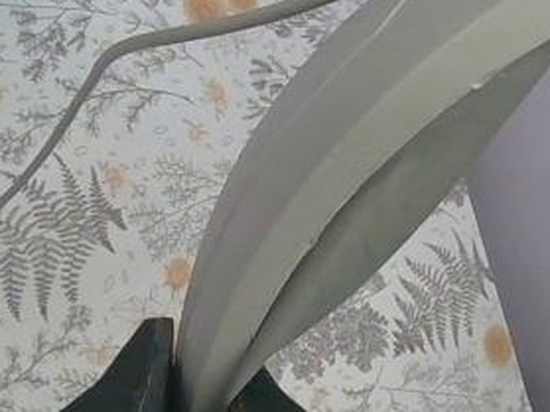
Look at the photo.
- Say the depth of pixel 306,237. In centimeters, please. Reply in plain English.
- Looking through the camera, pixel 306,237 is about 10.0 centimeters away.
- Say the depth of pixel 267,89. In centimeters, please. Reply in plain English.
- Looking through the camera, pixel 267,89 is about 63.2 centimeters away.
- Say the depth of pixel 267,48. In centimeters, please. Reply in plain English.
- Looking through the camera, pixel 267,48 is about 64.1 centimeters away.
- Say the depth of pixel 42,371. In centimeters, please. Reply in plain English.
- Looking through the camera, pixel 42,371 is about 47.0 centimeters away.
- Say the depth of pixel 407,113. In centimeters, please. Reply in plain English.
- Looking through the camera, pixel 407,113 is about 9.6 centimeters away.
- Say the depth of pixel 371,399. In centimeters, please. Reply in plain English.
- Looking through the camera, pixel 371,399 is about 63.6 centimeters away.
